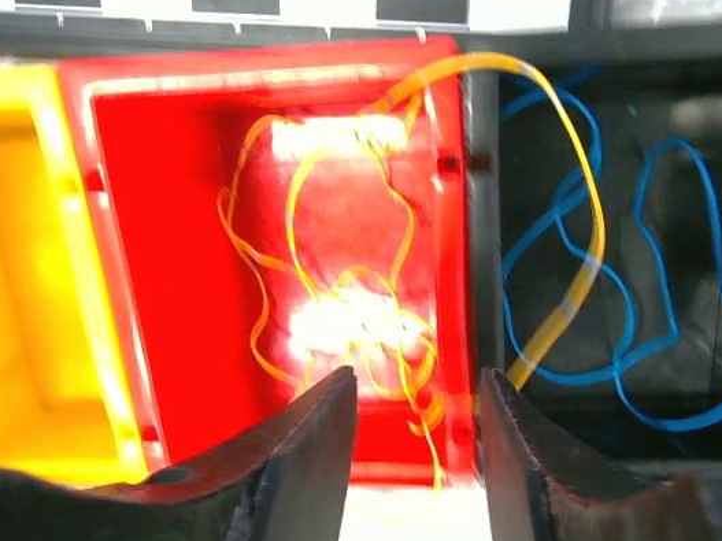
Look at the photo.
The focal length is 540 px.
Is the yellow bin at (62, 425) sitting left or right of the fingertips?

Left.

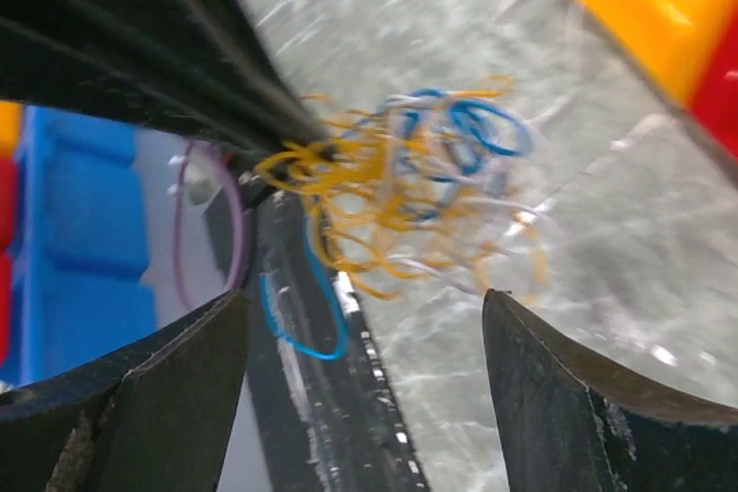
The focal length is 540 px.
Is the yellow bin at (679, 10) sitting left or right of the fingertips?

Right.

